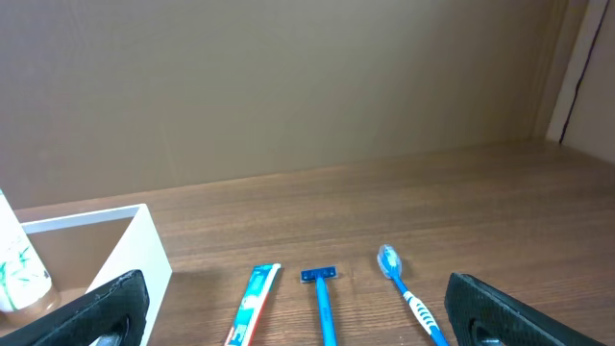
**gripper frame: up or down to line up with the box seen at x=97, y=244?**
down

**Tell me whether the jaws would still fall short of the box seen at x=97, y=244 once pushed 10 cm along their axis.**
yes

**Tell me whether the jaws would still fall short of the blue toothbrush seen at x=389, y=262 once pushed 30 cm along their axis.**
no

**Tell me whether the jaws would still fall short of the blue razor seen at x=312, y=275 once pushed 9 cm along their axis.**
yes

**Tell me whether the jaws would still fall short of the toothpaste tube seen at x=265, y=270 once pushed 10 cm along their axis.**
yes

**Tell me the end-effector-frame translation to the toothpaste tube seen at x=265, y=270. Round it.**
0.05 m left, 0.18 m down, 0.21 m forward

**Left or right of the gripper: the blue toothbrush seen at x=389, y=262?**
right

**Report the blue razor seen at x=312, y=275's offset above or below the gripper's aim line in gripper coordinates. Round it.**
0.18 m down

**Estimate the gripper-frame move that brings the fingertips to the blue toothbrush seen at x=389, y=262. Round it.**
0.09 m right, 0.16 m down, 0.20 m forward

